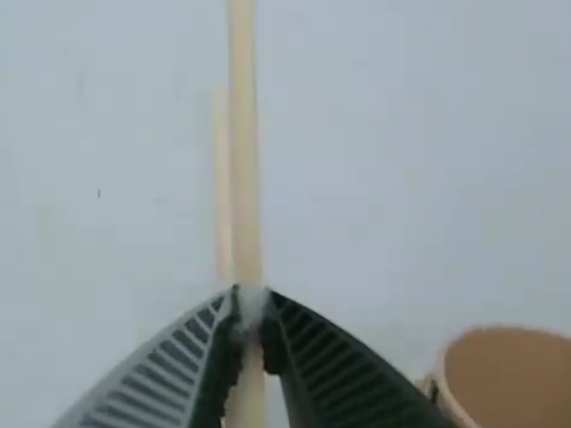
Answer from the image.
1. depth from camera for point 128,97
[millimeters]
Looks like 274 millimeters.
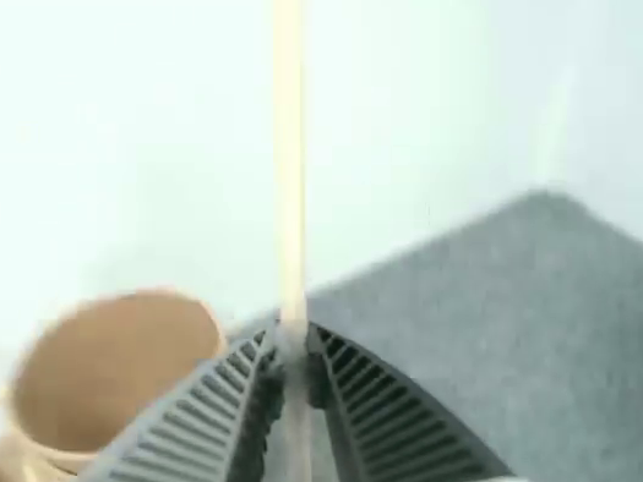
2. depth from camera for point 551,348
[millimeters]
Looks like 475 millimeters.
